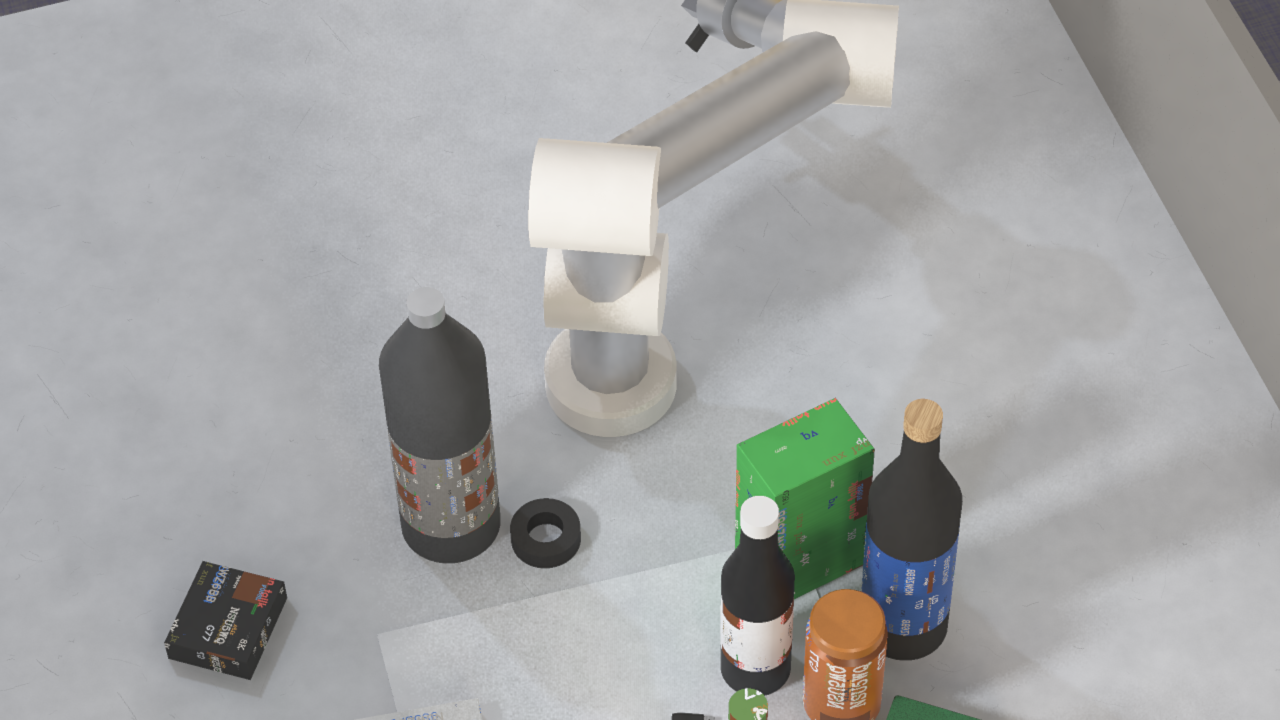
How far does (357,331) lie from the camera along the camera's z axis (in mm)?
2813

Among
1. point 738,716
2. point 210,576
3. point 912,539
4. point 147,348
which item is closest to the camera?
point 738,716

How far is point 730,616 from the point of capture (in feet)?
8.152

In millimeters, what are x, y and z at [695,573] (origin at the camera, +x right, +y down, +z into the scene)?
(48, 185, 2642)

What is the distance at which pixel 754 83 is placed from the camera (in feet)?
8.501

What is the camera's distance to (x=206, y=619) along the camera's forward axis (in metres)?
2.591

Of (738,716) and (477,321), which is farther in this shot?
(477,321)

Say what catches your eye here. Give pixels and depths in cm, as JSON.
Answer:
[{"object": "bottle", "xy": [757, 604], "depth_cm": 245.4}]

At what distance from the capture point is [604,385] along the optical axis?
2.711 m

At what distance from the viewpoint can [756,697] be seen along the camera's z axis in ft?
7.535

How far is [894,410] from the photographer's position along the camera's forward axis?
9.015 feet

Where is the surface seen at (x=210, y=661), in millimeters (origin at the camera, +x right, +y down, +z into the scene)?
(-364, 255, 2580)

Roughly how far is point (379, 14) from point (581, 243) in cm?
67.2

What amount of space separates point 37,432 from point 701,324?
2.007ft

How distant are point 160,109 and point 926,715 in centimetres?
100.7

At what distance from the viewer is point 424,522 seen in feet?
8.565

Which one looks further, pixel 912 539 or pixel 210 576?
pixel 210 576

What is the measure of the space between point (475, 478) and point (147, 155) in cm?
58.8
